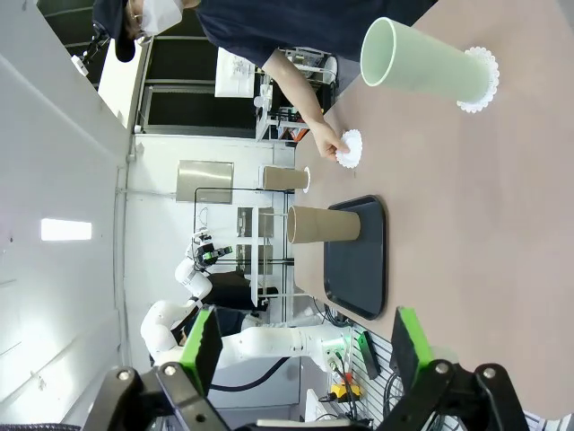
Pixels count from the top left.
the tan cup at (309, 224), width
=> 70mm
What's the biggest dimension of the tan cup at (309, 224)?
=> 169mm
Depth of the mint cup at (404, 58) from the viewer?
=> 293mm
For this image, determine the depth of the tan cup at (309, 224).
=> 687mm
